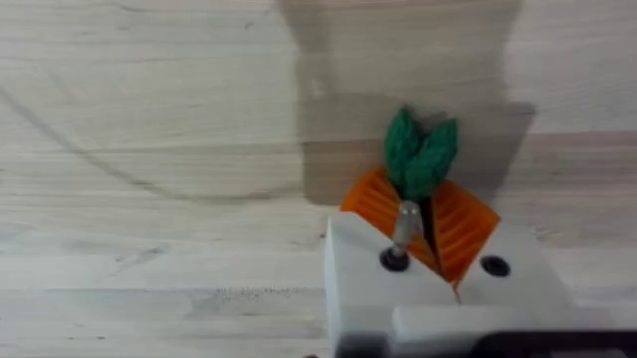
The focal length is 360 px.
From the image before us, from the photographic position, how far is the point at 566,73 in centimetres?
12.1

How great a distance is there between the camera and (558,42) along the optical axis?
4.49 inches

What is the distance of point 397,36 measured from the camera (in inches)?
4.50

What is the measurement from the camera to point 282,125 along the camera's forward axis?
13.9cm

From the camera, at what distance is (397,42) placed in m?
0.115

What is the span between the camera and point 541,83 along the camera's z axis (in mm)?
123
